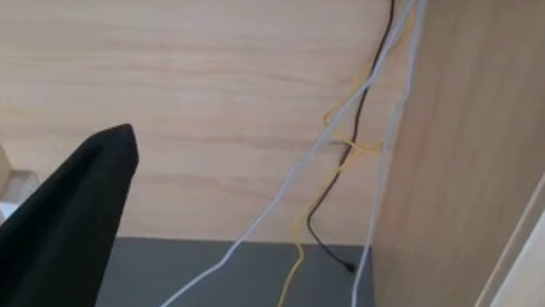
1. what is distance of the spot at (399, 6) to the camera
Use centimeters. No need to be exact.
86
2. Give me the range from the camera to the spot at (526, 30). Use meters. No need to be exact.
0.49
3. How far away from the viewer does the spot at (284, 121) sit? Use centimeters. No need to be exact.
105
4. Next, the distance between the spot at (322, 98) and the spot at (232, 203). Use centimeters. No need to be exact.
34
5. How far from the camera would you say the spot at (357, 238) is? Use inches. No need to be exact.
50
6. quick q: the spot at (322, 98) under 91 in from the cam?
yes
